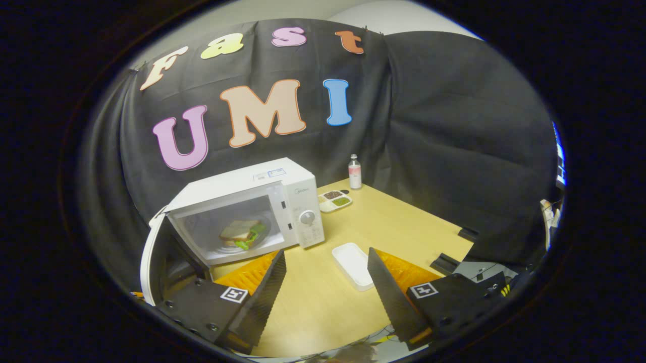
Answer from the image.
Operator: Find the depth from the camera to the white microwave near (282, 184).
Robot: 14.2 inches
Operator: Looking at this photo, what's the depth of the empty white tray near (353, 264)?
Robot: 14.1 inches
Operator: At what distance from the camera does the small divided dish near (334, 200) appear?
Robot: 27.6 inches
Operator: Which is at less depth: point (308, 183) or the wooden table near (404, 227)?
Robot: point (308, 183)
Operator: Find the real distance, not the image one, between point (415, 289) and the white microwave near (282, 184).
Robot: 13.4 inches
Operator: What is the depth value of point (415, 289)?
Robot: 2.4 inches
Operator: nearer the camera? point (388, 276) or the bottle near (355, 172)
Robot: point (388, 276)
